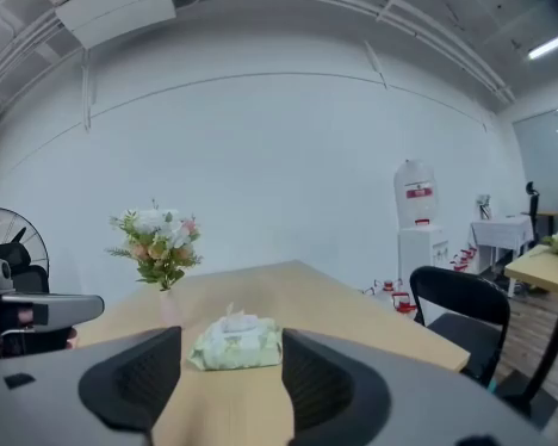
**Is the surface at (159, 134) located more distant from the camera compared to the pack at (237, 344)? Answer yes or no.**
Yes

